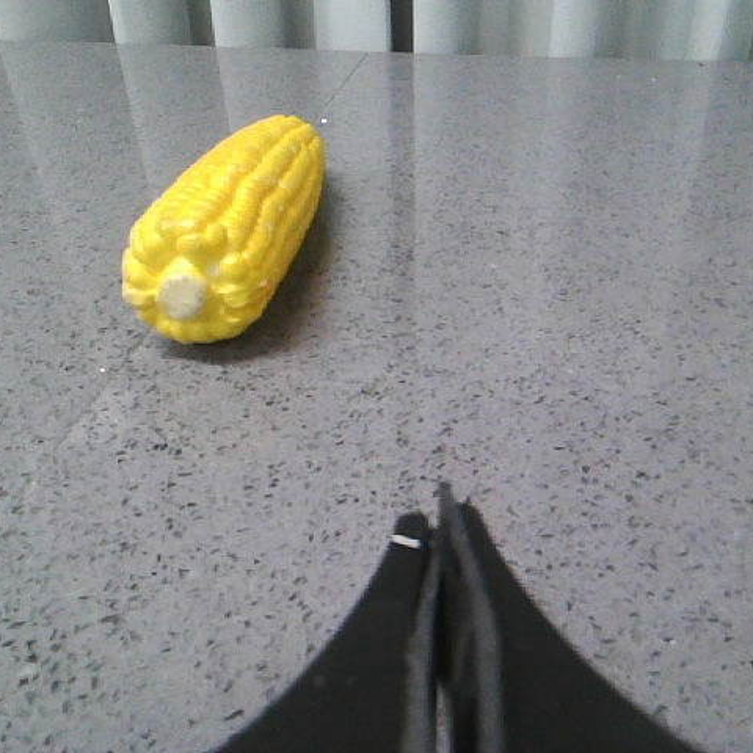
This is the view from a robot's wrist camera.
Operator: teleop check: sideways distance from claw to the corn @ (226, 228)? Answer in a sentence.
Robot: To be in line with the corn @ (226, 228), the fingertips should slide 6.7 cm to the left.
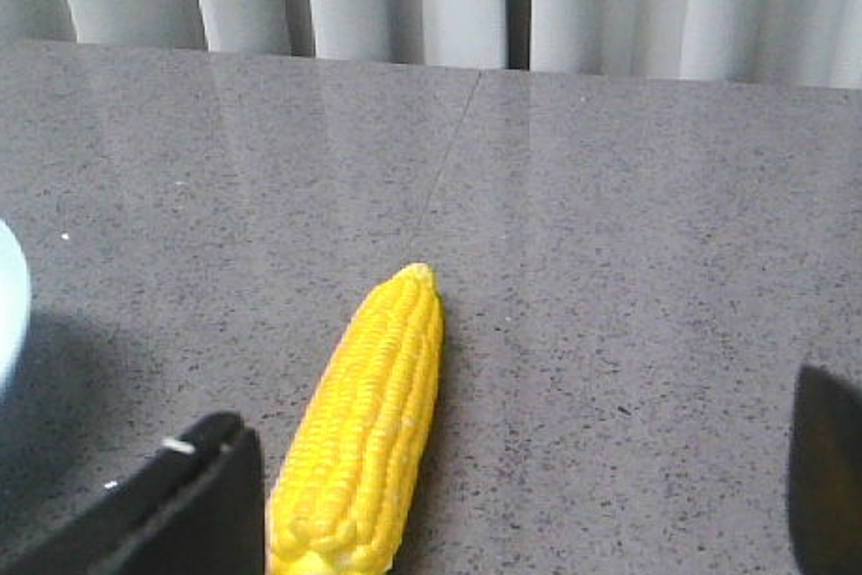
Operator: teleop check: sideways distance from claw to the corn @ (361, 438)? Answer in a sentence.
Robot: To be in line with the corn @ (361, 438), the fingertips should slide 5.8 cm to the left.
